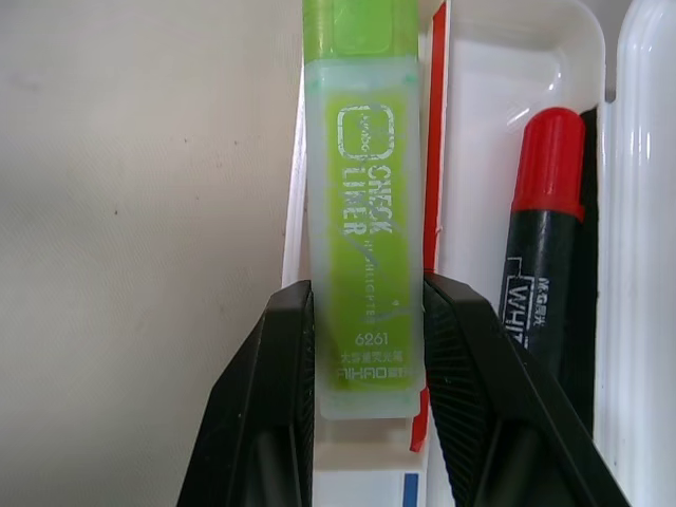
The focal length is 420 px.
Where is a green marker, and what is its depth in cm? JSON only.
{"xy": [362, 110], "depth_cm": 8.4}
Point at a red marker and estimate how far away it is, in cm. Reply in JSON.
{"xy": [547, 211], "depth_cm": 12.3}
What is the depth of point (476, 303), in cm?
7.4
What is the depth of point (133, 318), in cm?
12.3
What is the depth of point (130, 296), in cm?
12.3
